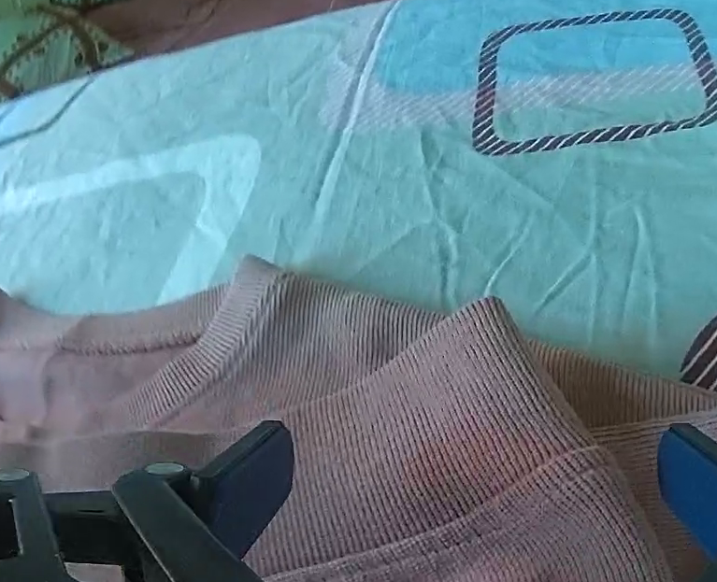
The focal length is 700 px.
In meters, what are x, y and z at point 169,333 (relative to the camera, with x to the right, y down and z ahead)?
(-0.071, 0.016, 0.254)

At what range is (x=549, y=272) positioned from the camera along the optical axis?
21.7cm

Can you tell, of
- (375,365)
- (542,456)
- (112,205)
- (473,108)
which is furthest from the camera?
(112,205)

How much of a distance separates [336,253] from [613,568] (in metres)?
0.163

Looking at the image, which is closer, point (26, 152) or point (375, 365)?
point (375, 365)

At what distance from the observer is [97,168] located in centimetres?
38.0

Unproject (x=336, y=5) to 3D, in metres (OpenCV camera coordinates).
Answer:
(-0.051, -0.506, 1.173)

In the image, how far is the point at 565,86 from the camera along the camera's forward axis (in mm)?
282

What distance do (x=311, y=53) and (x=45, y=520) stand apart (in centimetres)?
34.3

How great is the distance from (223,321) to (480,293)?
3.46 inches

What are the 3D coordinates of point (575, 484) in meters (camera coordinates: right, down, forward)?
(0.042, 0.039, 0.129)

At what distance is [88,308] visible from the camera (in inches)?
11.55

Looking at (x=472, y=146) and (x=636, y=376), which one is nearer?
(x=636, y=376)

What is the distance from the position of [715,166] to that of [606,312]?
75 millimetres

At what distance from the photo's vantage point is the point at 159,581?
74mm

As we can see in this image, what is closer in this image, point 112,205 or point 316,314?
point 316,314

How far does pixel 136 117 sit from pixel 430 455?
13.11 inches

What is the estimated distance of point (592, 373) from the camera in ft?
0.571

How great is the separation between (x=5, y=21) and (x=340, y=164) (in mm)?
1270

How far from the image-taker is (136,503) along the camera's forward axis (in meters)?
0.087

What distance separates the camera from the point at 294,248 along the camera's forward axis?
0.880 ft

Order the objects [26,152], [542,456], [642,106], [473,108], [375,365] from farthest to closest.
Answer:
[26,152]
[473,108]
[642,106]
[375,365]
[542,456]

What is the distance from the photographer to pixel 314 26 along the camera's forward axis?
0.409 meters
